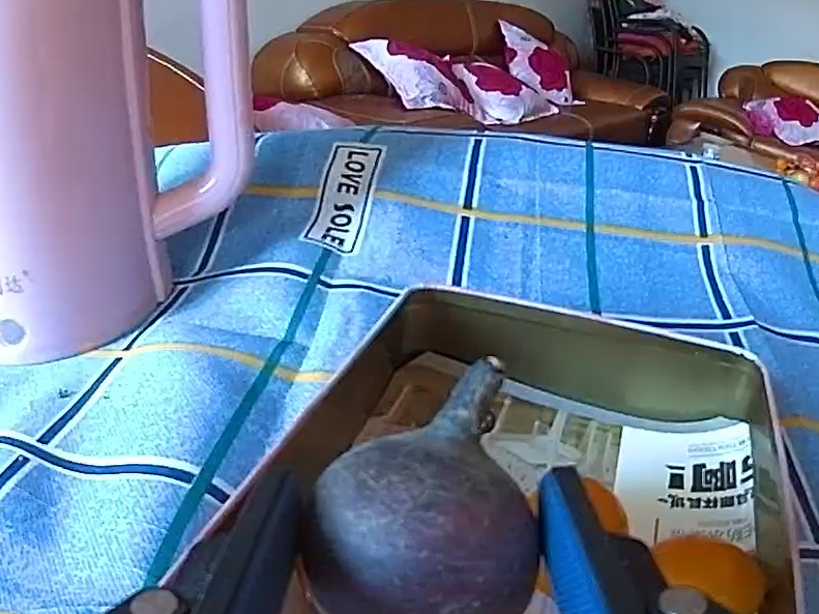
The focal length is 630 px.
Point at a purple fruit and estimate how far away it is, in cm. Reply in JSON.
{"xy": [421, 537], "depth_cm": 9.9}
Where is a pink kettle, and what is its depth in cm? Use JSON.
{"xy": [48, 220], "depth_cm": 25.5}
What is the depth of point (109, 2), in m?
0.238
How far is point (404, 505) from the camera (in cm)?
10.2
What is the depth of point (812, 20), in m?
3.128
